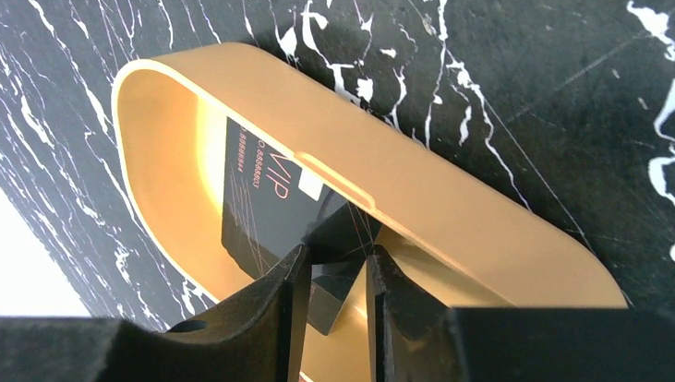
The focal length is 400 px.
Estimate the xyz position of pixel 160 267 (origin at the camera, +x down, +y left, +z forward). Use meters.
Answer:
(0.062, 0.143, 0.327)

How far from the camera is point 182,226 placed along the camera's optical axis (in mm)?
189

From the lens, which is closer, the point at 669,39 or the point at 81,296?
the point at 669,39

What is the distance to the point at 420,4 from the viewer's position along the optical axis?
0.366 feet

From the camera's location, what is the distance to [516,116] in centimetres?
10.9

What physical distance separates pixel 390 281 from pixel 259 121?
5.5cm

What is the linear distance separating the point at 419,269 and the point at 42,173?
15.86 inches

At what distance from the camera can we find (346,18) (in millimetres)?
127

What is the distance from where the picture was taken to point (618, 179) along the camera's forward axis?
100 millimetres

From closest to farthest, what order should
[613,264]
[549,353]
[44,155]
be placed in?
[549,353] < [613,264] < [44,155]

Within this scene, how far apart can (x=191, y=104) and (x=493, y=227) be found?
13.0 centimetres

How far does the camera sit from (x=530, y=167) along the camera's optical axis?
0.371ft

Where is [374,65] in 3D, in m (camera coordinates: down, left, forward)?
(-0.040, -0.012, 0.129)

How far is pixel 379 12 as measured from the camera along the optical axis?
12.0 cm

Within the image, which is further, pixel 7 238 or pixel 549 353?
pixel 7 238

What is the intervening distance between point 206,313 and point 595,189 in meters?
0.10

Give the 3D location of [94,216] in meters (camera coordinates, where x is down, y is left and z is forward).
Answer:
(0.023, 0.214, 0.362)

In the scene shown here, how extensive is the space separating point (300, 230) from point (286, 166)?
2.6 cm

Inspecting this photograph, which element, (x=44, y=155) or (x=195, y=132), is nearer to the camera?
(x=195, y=132)

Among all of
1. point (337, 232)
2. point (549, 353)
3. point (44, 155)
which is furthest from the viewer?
point (44, 155)

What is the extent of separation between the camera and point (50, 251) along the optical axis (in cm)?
54.3

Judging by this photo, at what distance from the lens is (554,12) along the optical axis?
0.09 metres

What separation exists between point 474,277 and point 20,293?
689 millimetres
